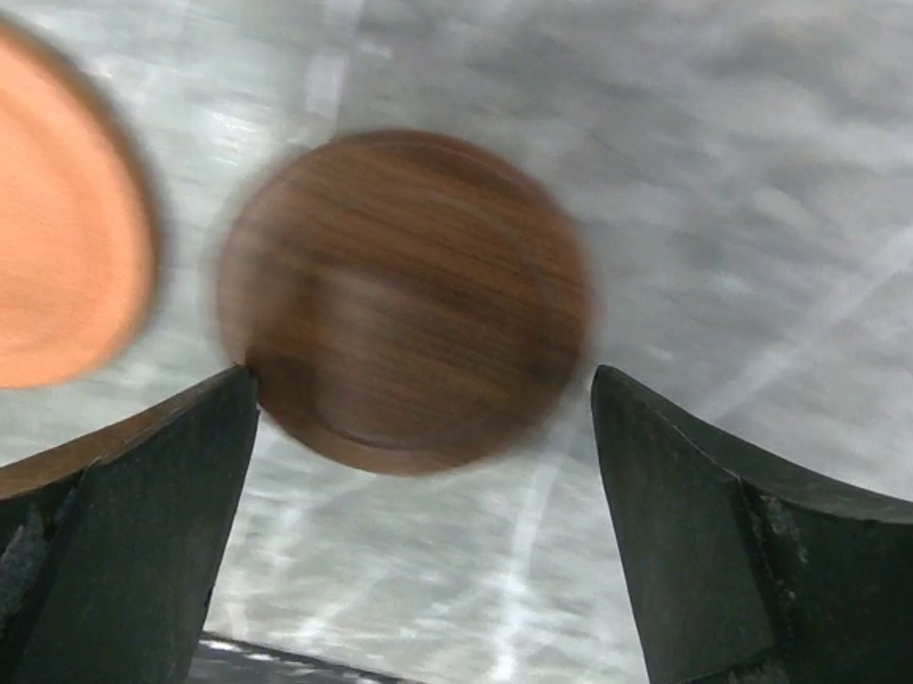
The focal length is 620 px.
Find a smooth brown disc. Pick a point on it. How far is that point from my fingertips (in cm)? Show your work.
Where the fingertips would meet: at (424, 379), depth ≈ 14.9 cm
Smooth brown disc: at (405, 308), depth ≈ 14.5 cm
Ahead = object depth - fingertip depth = 14.5 - 14.9 = -0.4 cm
Right of the fingertips ≈ -0.4 cm
Down from the fingertips ≈ -1.7 cm
Distance = sqrt(ahead^2 + right^2 + down^2) = sqrt((-0.4)^2 + (-0.4)^2 + (-1.7)^2) = 1.8 cm
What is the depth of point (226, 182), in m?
0.138
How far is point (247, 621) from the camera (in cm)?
20.4
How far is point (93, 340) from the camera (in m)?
0.150
